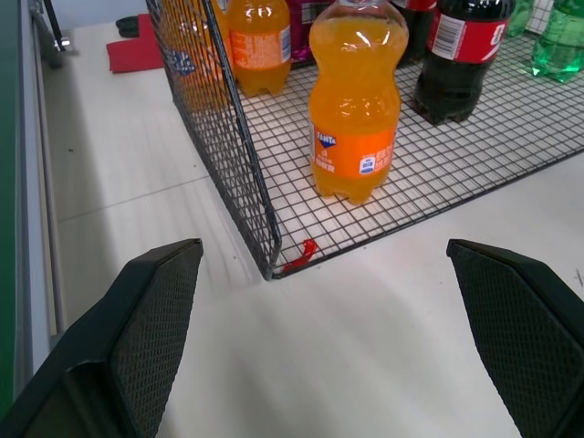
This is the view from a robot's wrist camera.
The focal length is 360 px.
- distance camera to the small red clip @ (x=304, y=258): 25.0 centimeters
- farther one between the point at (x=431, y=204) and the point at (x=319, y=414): the point at (x=431, y=204)
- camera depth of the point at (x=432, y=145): 33.4 centimeters
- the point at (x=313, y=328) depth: 21.7 centimeters
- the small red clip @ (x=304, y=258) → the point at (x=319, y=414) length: 9.8 centimeters
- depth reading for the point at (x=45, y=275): 16.0 centimeters
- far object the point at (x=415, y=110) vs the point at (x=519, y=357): the point at (x=415, y=110)
